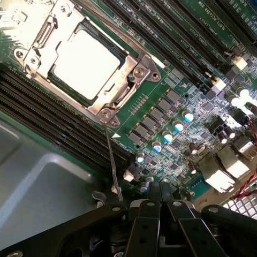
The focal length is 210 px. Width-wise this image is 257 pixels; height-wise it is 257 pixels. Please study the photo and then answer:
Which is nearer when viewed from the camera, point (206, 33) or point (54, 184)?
point (206, 33)

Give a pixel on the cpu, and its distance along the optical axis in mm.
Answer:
(86,63), 166 mm

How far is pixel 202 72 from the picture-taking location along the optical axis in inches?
6.50

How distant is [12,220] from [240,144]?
191mm

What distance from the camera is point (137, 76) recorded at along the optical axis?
169mm

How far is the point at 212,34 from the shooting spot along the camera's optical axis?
0.153m

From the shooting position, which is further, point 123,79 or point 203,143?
point 203,143

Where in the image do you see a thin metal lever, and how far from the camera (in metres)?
[112, 161], 0.195 metres

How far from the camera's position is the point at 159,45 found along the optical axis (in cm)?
16.1

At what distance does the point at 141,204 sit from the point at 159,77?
0.106m

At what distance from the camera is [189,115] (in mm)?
179

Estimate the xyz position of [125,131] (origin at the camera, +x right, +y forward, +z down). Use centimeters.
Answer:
(-0.2, 19.9, 0.2)

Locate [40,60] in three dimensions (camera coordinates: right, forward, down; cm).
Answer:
(-6.9, 17.0, -5.4)

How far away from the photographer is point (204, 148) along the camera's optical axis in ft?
0.660

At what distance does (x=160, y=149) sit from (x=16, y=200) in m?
0.122

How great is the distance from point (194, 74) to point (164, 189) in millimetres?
95

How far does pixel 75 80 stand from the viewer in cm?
17.3

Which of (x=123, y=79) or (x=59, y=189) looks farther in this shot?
(x=59, y=189)

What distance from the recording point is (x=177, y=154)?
0.207m
